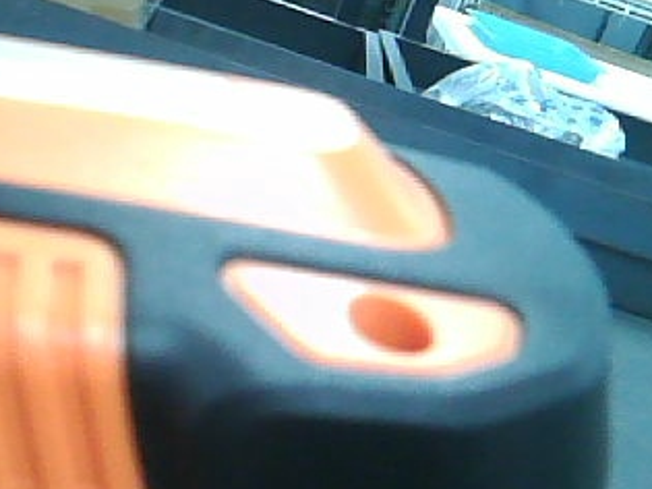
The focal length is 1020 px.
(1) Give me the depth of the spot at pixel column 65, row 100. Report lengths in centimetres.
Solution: 8.0 centimetres
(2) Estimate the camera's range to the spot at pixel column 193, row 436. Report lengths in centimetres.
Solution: 6.1 centimetres
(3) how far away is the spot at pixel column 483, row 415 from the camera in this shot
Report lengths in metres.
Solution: 0.063 metres
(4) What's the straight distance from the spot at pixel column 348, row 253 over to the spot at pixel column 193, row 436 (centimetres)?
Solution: 1.7 centimetres
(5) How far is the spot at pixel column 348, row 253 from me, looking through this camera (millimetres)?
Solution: 70 millimetres
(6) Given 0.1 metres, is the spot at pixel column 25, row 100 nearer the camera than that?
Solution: yep
